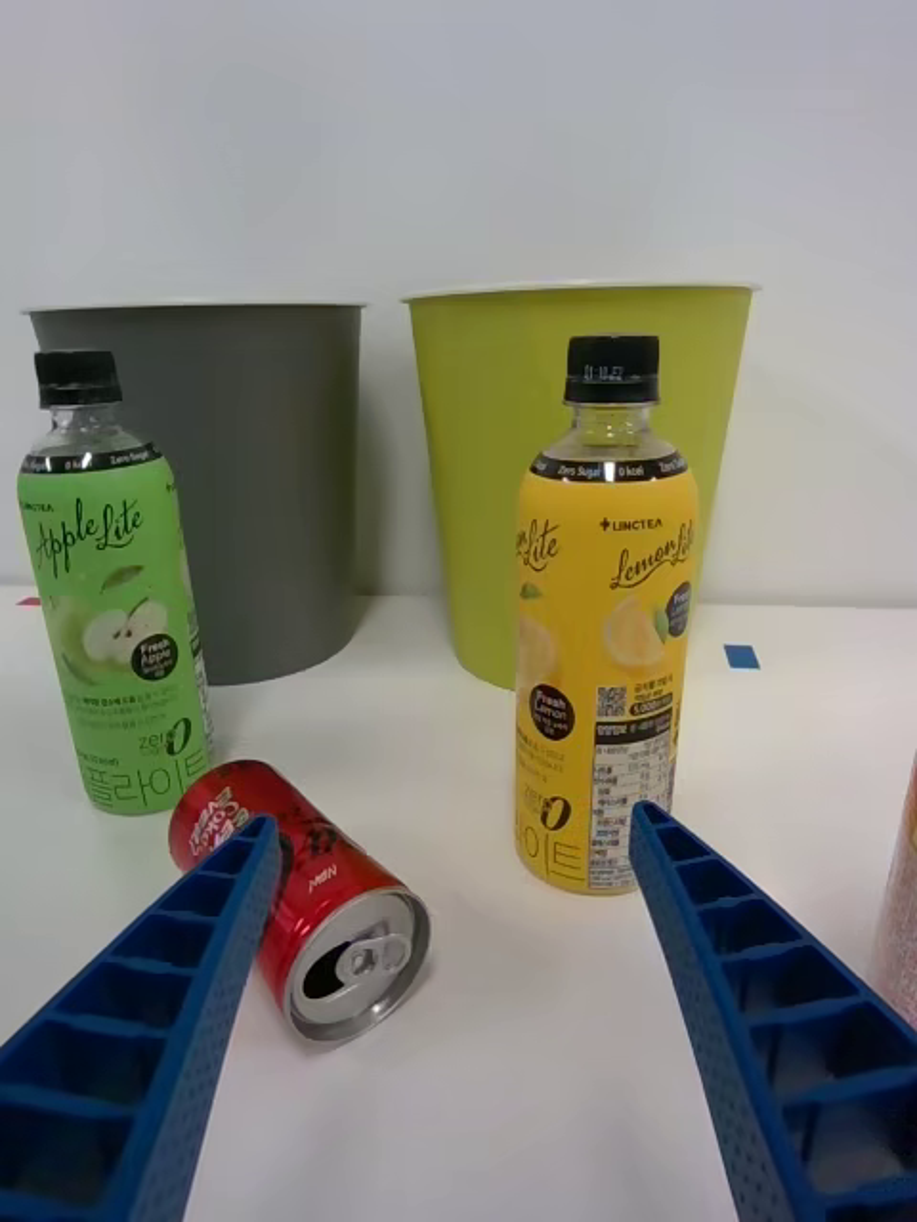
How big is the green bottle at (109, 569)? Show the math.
Real size: about 20.2 cm
Endpoints: (73, 352), (149, 809)
Size in pixels = sqrt((149 - 73)^2 + (809 - 352)^2) = 463 px
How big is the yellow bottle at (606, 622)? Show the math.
Real size: about 20.5 cm
Endpoints: (606, 337), (606, 894)
Size in pixels = 894 - 337 = 557 px
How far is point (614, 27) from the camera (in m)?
0.47
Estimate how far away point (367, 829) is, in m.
0.34
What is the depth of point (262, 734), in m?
0.42
